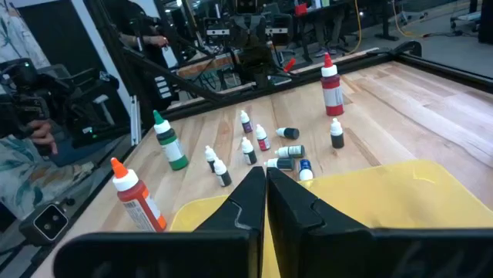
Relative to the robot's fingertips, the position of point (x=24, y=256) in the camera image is lower.
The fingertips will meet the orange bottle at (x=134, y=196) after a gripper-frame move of 14.7 centimeters left, 12.1 centimeters down and 16.7 centimeters forward.
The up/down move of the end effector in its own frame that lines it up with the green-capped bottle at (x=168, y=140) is 11.0 centimeters down.
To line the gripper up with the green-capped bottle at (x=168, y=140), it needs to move 15.1 centimeters left.
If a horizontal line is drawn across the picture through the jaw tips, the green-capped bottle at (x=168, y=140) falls above it.
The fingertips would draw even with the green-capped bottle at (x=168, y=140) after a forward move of 33.0 centimeters.
